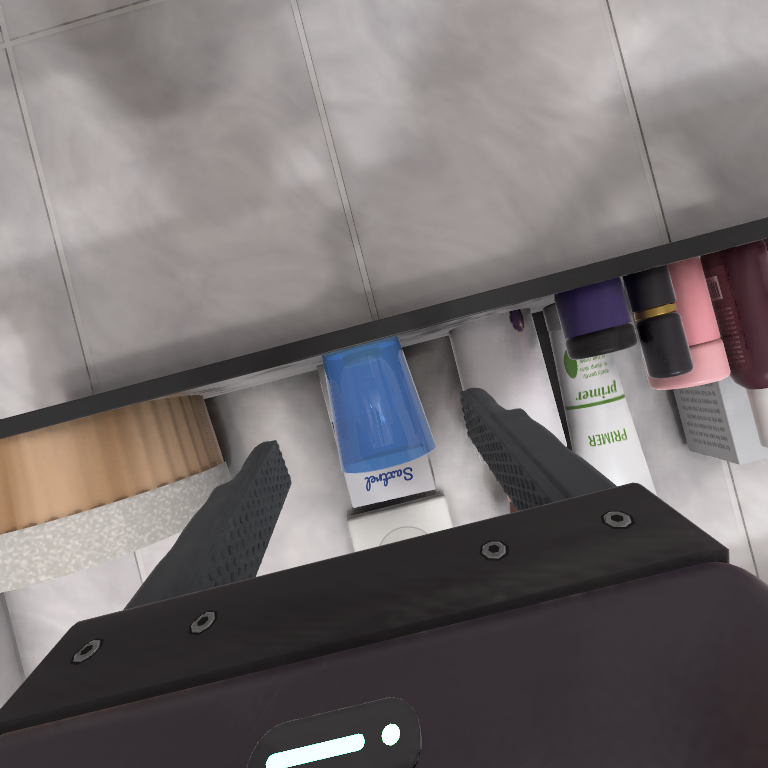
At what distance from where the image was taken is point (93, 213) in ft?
1.077

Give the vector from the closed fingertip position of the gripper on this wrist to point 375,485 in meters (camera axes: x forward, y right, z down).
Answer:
(0.101, -0.001, 0.049)

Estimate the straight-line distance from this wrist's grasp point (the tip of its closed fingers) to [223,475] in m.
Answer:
0.146

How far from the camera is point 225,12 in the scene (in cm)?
32.5

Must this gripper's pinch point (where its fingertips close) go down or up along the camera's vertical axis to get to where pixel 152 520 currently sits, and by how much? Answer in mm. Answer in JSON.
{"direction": "down", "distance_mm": 52}

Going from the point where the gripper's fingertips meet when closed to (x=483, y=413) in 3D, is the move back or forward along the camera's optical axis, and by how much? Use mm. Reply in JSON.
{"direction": "back", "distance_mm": 36}

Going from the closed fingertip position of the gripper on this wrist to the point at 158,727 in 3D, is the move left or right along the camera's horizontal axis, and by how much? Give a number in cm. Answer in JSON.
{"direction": "left", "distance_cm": 2.4}

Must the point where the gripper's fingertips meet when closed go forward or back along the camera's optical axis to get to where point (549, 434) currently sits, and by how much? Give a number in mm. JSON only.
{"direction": "back", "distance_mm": 66}

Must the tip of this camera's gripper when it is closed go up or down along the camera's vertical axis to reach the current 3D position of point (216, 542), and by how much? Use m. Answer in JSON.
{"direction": "down", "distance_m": 0.019}

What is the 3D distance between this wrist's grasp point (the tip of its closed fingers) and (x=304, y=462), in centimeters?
15.8

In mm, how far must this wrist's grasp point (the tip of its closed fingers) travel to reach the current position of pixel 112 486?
152

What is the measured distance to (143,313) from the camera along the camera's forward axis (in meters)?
0.327

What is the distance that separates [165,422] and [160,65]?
31.1 centimetres

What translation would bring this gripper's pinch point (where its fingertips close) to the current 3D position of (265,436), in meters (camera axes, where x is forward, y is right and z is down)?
(0.141, -0.095, 0.018)

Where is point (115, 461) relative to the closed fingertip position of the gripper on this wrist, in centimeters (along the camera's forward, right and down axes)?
(3.3, -14.7, 1.8)

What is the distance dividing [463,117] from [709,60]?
204 millimetres

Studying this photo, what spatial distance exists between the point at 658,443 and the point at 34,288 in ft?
1.775

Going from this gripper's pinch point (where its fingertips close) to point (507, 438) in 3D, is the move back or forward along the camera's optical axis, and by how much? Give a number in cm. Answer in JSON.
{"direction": "back", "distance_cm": 6.0}

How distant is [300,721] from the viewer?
4.4 centimetres

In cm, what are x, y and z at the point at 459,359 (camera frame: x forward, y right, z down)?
(27.8, 5.4, -1.8)
